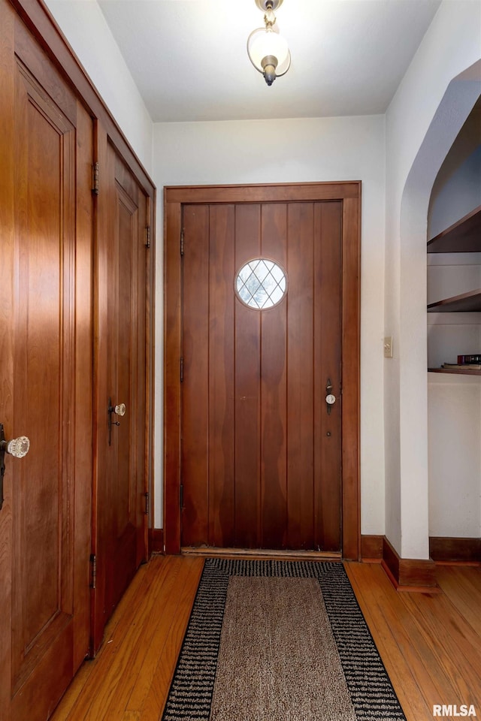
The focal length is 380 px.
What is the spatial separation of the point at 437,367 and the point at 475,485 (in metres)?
0.71

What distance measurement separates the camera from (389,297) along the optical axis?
212 cm

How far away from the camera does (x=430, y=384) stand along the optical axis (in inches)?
85.6

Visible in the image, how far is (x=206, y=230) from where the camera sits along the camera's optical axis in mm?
2262

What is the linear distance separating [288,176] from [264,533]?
6.91ft

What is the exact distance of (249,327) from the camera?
88.2 inches

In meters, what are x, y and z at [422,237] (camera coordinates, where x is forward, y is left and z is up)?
(1.96, -0.94, 0.64)

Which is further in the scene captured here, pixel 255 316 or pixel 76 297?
pixel 255 316

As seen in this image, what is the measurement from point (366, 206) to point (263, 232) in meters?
0.61

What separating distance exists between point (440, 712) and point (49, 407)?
1637 millimetres

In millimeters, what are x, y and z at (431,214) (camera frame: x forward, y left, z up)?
(2148, -1081, 829)

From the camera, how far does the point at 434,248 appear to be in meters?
2.04

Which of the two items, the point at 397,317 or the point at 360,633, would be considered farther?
the point at 397,317

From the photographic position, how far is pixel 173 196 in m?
2.25

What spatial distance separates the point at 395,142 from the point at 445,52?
1.80 feet

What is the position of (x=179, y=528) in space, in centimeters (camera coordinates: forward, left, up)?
(225, 36, -100)

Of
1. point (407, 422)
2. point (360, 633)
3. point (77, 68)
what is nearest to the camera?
point (77, 68)

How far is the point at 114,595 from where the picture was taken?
172 cm

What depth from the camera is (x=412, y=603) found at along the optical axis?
1808 mm

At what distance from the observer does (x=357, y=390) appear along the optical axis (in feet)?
7.17

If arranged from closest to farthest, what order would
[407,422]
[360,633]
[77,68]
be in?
[77,68]
[360,633]
[407,422]

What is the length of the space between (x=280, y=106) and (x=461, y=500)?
2.43 meters

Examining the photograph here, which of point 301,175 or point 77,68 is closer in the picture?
point 77,68
